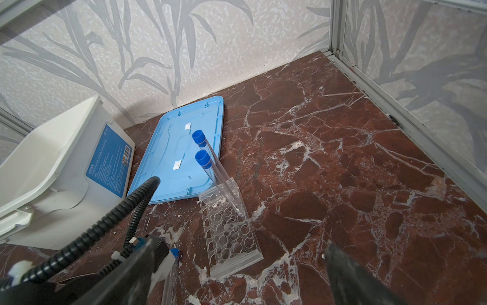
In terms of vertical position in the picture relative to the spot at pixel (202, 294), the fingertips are further up.
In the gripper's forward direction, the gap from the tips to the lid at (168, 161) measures 353 mm.
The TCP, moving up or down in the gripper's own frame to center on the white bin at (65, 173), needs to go 84 mm down.
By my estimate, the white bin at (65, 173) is 316 mm from the camera.
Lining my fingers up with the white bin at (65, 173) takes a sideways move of 314 mm left.
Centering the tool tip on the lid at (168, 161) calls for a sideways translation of 184 mm left.
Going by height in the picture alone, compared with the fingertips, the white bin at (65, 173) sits higher.
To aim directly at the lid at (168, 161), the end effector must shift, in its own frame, down.
